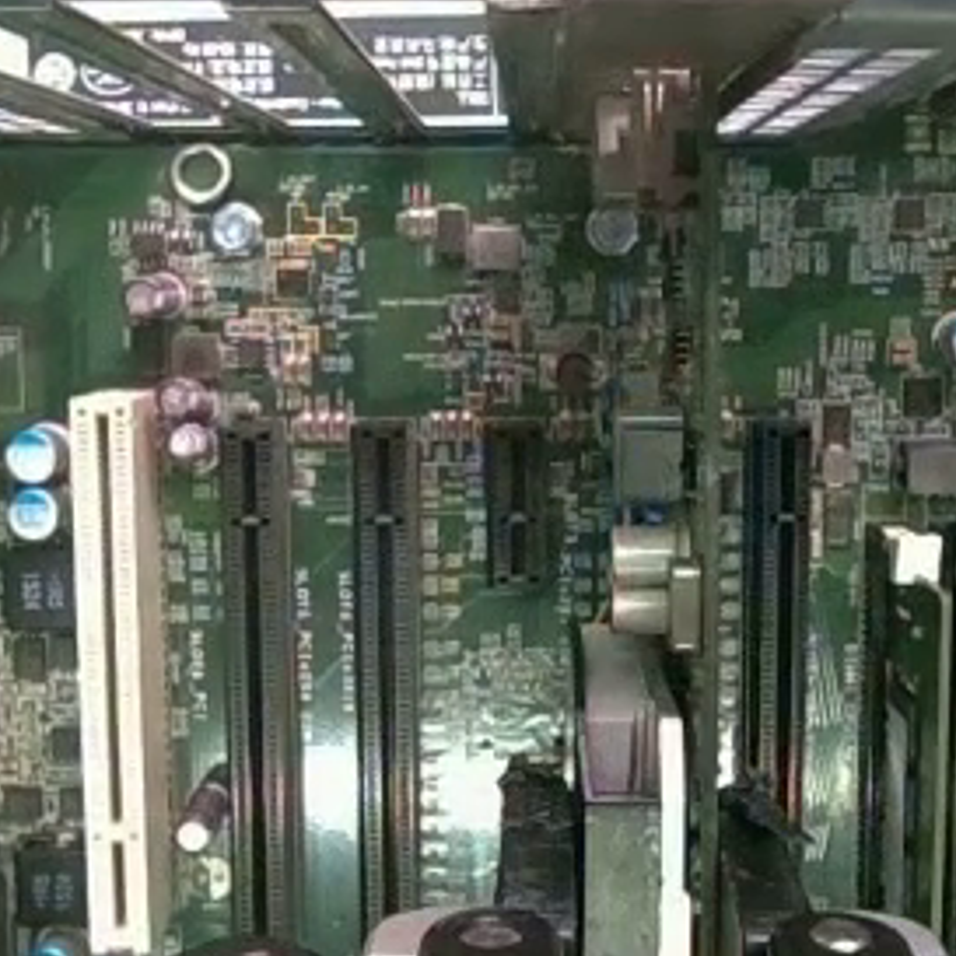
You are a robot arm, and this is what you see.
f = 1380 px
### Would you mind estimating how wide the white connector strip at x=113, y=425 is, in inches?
I'd put it at 0.5 inches.

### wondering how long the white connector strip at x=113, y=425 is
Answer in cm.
Around 8.6 centimetres, longest side.

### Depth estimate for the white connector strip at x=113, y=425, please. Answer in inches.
Approximately 8.0 inches.

